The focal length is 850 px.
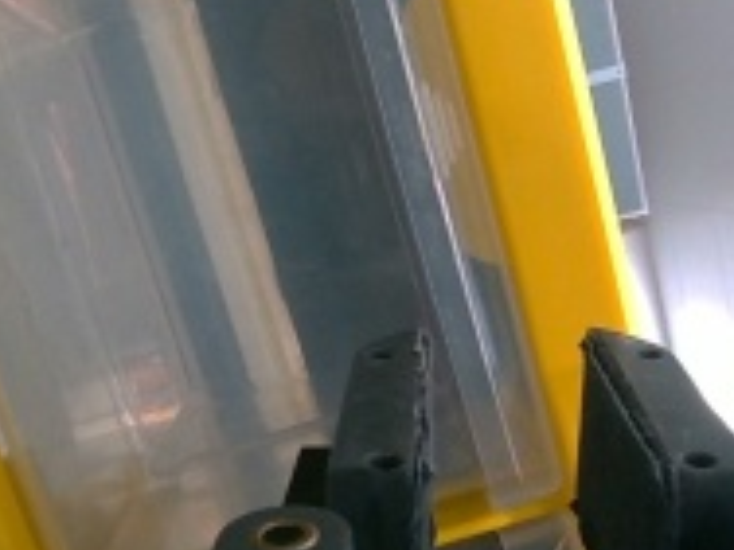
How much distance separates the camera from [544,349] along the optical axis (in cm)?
12.6

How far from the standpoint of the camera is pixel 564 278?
0.13 m

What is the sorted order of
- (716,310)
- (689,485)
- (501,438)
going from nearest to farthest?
(689,485) < (501,438) < (716,310)

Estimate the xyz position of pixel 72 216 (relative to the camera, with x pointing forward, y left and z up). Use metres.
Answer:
(0.119, 0.039, 0.008)

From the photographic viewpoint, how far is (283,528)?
0.07 meters

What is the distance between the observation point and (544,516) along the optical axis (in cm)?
12.1

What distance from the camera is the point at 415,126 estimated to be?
0.394 feet

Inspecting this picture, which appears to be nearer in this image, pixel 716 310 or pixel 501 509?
pixel 501 509

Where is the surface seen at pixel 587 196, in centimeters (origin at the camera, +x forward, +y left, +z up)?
(12.6, -3.3, 1.2)

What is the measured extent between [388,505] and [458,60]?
0.07 meters

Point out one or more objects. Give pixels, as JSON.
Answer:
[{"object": "clear drawer", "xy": [197, 235]}]

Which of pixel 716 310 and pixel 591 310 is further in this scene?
pixel 716 310

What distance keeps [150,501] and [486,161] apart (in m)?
0.07

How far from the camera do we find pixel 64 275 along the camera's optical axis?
12.0 centimetres

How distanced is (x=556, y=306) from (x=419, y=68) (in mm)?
40

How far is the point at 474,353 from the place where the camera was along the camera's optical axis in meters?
0.12

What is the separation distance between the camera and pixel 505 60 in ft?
0.40
